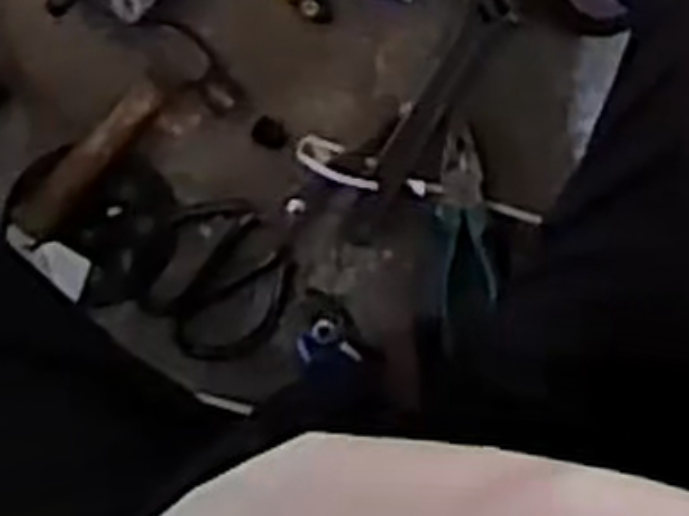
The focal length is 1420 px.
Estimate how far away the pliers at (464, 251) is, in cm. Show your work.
Edge pixels: (448, 133), (458, 346)
Physical size parallel to the image plane ≈ 15.2 cm
Size in pixels = sqrt((458 - 448)^2 + (346 - 133)^2) = 213 px
Distance from the camera = focal length * physical size / size in pixels = 1420 * 15.2 / 213 = 101.3 cm
